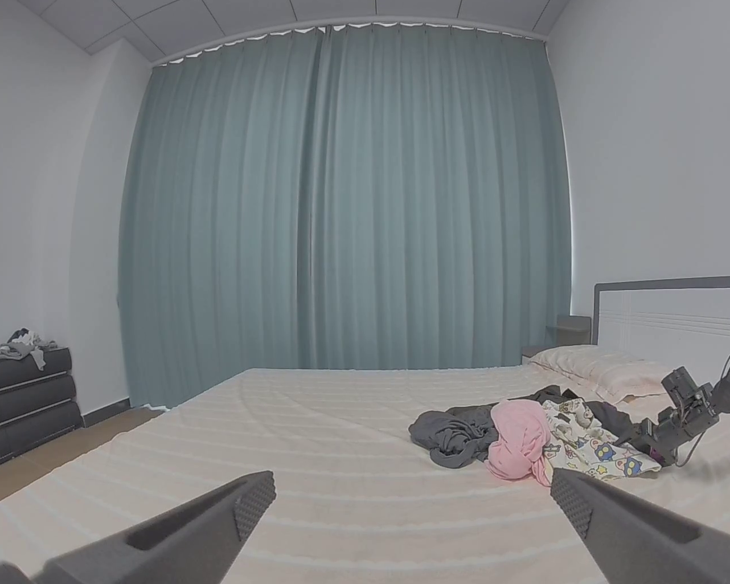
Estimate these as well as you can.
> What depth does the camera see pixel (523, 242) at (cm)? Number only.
176.0
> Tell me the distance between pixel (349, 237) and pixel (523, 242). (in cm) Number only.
112.0
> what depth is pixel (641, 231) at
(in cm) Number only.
105.3
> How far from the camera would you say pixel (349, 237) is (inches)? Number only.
72.6
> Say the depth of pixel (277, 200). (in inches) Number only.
75.1
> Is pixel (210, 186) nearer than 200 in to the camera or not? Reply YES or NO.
YES
